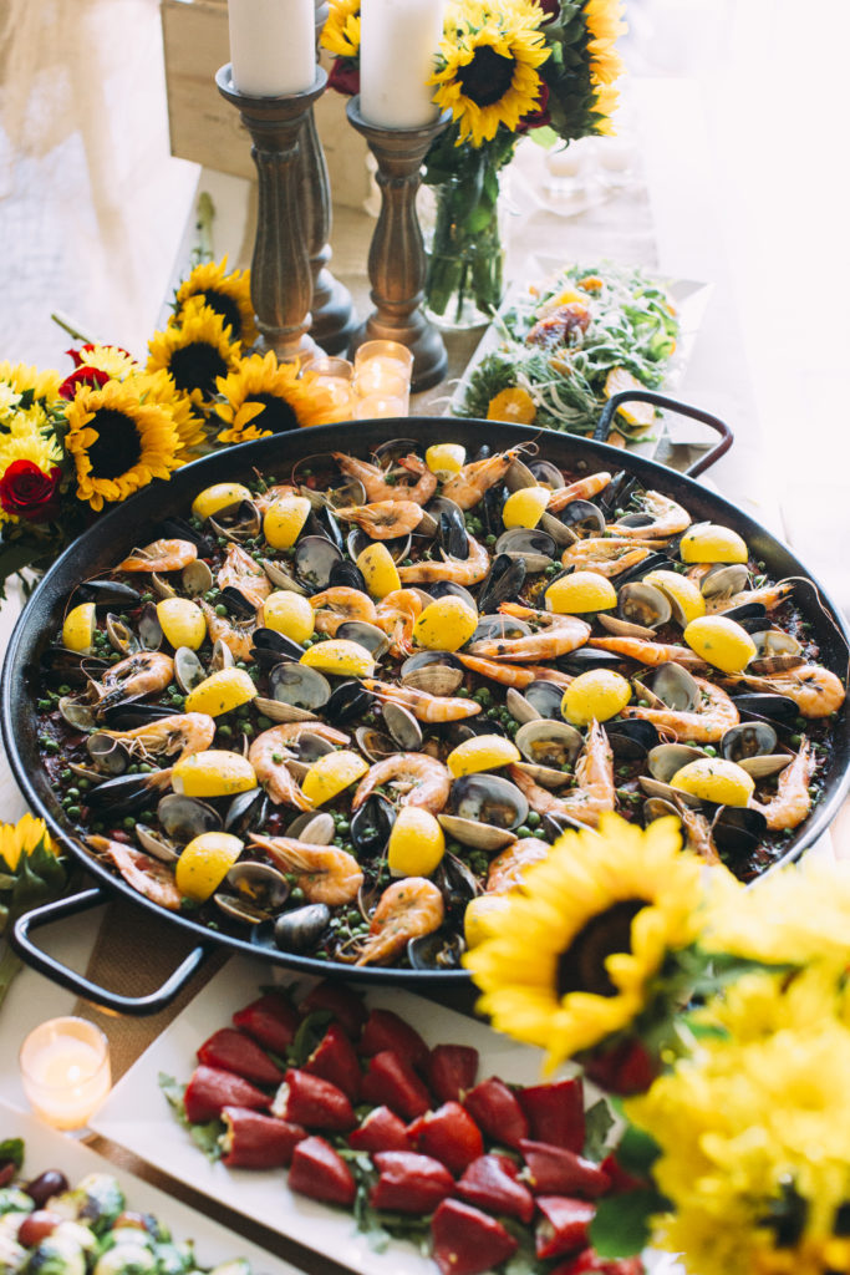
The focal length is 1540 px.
### need distance the glass votive holder located at (65,1071) to the cooked shrimp located at (538,641)
Report lengths in metres.
About 0.50 m

### need distance the wooden candlestick holder located at (279,216) to the white plate located at (676,369)
Report lengths in metres.
About 0.49 m

### need distance point (147,585) to the roasted red pepper located at (563,1172)
Report lengths in metres.
About 0.62 m

### need distance point (785,213) to point (21,489)
Report lengths in metres.
About 1.33 m

### Camera distance of the wooden candlestick holder located at (279,216), in metres?
About 1.46 m

### I want to know how far the roasted red pepper located at (563,1172) is from the camera. Report lengths in metres.
About 0.98 m

